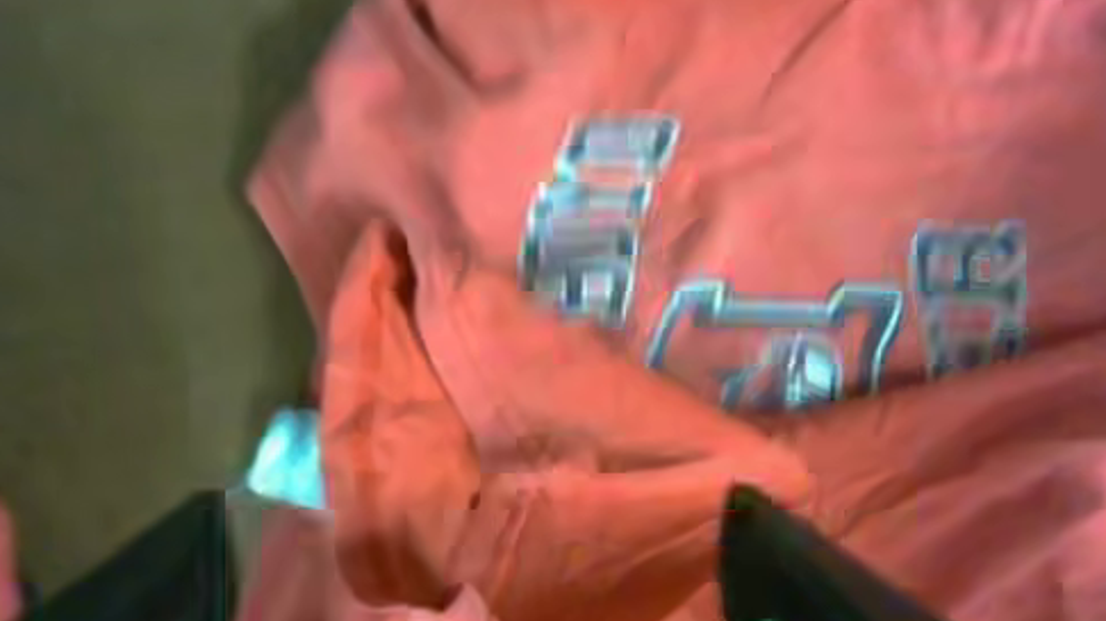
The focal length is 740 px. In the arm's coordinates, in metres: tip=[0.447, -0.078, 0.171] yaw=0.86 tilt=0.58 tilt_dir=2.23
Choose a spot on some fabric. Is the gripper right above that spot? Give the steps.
Fabric: at (731, 185)
Where the gripper would land: (418, 410)
Gap right in the picture ≈ 0.125 m
Gap up in the picture ≈ 0.088 m
Picture right, in the arm's axes = (cos(yaw), sin(yaw)) = (cos(0.86), sin(0.86)) = (0.652, 0.758)
Picture up, in the arm's axes = (-sin(yaw), cos(yaw)) = (-0.758, 0.652)
Move = gap right × picture right + gap up × picture up = 0.125 × (0.652, 0.758) + 0.088 × (-0.758, 0.652) = (0.015, 0.152) m
Goal = tip + move = (0.447, -0.078) + (0.015, 0.152) = (0.462, 0.074) m
Length of the move = √(0.015² + 0.152²) = 0.153 m
Lined up (within 0.02 m)? 0.153 ≥ 0.02, so no
